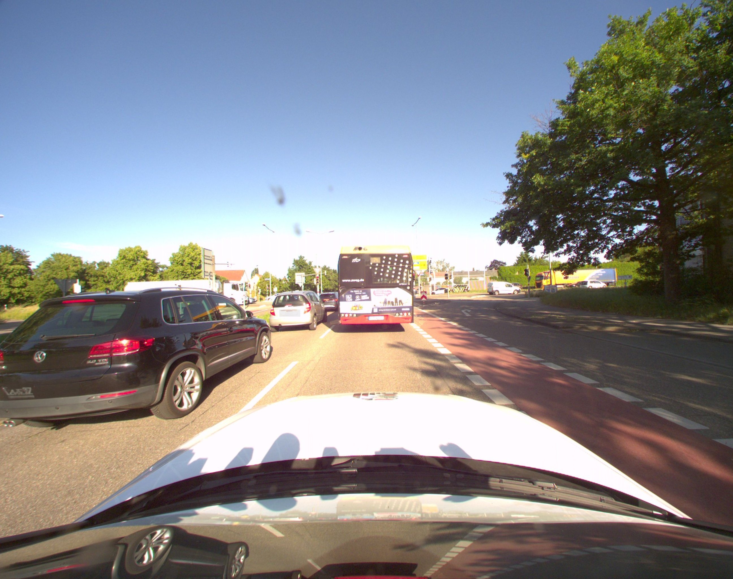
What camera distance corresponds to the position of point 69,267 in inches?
2124

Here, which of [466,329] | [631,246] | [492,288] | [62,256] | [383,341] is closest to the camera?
[383,341]

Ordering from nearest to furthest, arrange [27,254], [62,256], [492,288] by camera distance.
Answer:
[492,288]
[62,256]
[27,254]

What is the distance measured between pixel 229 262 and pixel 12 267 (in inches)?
2148

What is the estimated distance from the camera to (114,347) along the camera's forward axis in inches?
116

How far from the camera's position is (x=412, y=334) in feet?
30.1

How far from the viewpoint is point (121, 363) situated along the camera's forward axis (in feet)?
9.66

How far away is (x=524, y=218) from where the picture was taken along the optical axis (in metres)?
12.6

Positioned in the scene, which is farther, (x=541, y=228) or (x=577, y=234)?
(x=577, y=234)

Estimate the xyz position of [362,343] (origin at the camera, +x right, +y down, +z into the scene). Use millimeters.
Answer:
(-265, 1555, 7720)

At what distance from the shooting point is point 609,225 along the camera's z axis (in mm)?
11731

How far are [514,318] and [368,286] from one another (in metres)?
8.36

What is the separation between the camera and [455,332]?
9.59 m

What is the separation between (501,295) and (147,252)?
70260 mm

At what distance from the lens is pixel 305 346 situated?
25.2 feet

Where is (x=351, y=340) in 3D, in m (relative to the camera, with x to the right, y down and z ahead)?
(-0.59, 1.56, 8.21)

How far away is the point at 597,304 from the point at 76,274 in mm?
80451

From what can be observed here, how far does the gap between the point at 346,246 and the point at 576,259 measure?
14339 millimetres

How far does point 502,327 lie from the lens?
10503 millimetres

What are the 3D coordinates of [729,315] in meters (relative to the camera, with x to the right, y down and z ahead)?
(11.03, 0.84, 8.44)

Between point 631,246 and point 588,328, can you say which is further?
point 631,246

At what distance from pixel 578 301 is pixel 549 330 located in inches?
293

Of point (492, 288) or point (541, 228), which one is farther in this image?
point (492, 288)
